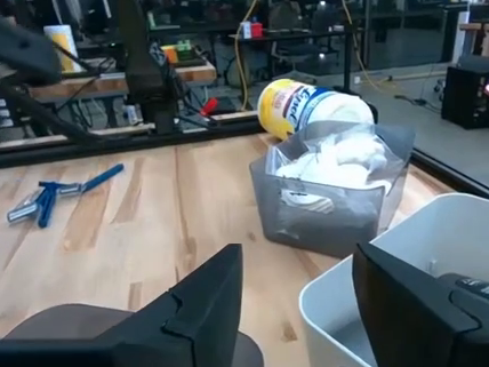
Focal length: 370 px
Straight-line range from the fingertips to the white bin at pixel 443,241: 25.0cm.
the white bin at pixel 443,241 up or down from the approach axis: Down.
